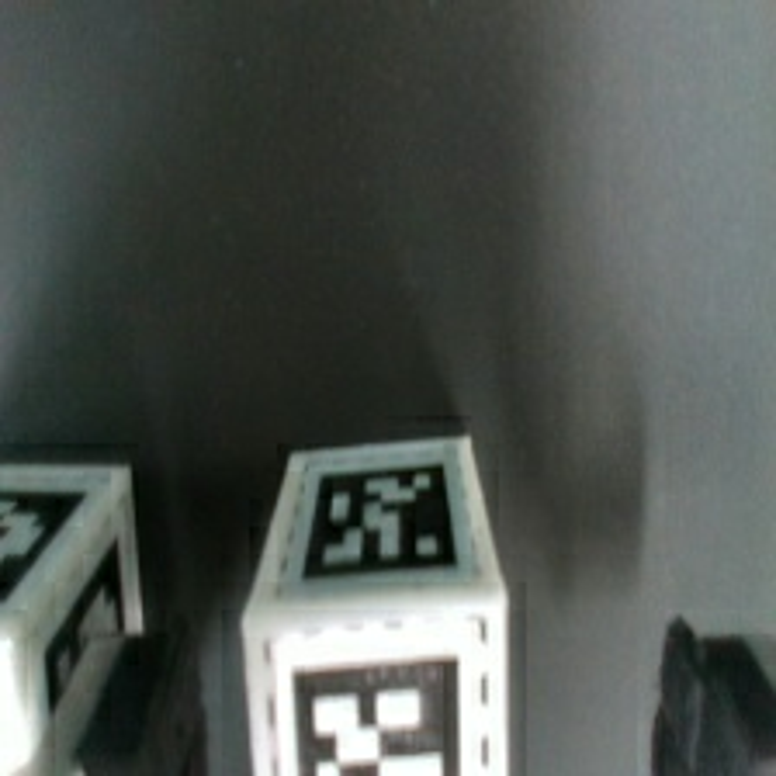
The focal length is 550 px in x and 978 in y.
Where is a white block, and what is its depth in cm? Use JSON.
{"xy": [382, 649], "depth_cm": 6.5}
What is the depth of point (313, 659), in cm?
6.5
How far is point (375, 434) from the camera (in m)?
0.092
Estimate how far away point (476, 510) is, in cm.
7.7
